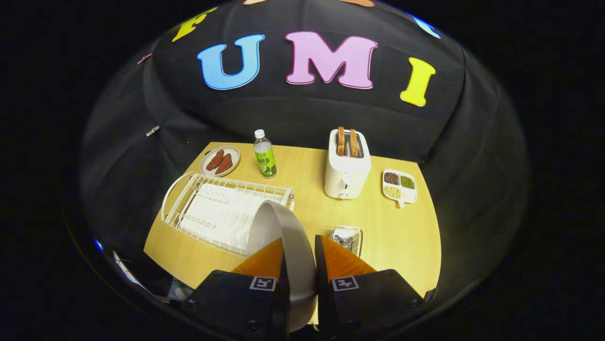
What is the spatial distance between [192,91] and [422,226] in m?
1.21

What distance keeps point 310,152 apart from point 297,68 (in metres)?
0.42

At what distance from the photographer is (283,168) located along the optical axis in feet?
1.98

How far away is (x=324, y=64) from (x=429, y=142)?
0.73 m

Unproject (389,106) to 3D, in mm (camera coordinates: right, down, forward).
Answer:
(366, -357, 548)

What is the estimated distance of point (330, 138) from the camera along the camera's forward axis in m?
0.49

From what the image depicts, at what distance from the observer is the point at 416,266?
30.0 cm

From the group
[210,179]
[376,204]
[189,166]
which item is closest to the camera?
[376,204]

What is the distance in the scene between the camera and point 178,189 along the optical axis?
510mm

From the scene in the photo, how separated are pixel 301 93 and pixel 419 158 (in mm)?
798

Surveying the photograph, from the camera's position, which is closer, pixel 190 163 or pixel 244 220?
pixel 244 220

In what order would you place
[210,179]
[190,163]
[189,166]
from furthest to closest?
1. [190,163]
2. [189,166]
3. [210,179]

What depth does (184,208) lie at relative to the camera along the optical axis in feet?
1.44

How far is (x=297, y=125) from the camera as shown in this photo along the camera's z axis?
2.240 ft

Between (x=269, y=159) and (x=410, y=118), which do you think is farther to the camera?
(x=410, y=118)

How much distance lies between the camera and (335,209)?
477 mm

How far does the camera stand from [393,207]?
0.46m

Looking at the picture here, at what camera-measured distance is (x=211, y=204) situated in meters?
0.46

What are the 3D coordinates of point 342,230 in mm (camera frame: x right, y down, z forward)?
(94, 160, 370)

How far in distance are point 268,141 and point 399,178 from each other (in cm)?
50.8

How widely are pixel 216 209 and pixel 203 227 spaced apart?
89 mm

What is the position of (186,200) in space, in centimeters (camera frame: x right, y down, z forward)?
(-47.2, 10.5, 46.8)
